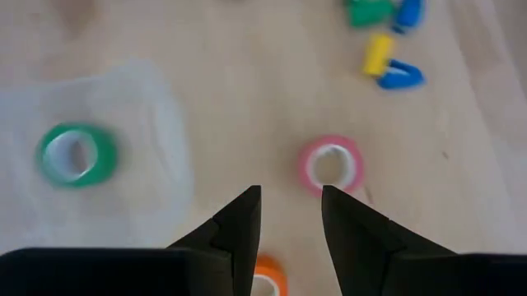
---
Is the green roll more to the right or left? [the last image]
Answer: left
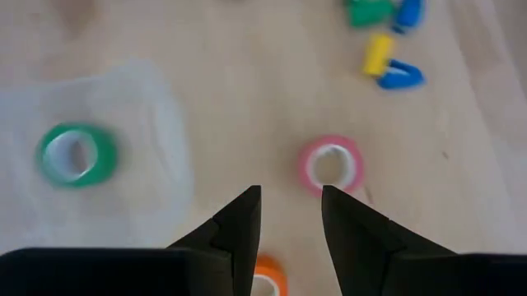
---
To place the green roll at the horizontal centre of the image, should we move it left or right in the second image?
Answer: right
